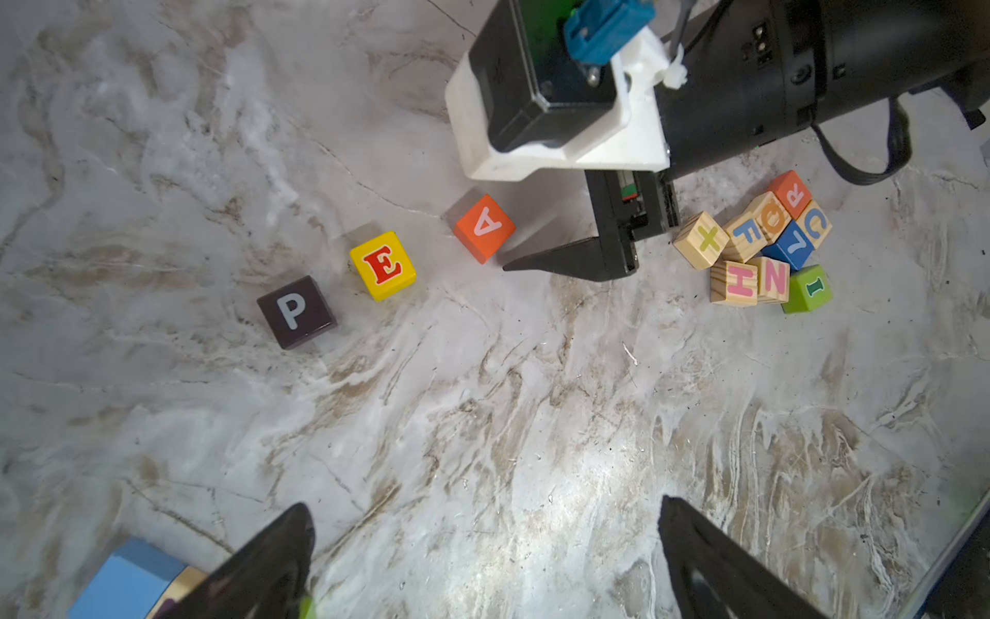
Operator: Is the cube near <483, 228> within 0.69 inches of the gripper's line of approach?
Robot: no
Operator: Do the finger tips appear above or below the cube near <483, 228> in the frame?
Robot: below
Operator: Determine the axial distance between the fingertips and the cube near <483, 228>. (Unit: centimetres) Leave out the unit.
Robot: 16.0
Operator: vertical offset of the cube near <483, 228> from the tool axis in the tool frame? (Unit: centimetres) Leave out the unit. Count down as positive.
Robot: -3.8
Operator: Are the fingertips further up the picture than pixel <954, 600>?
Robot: yes
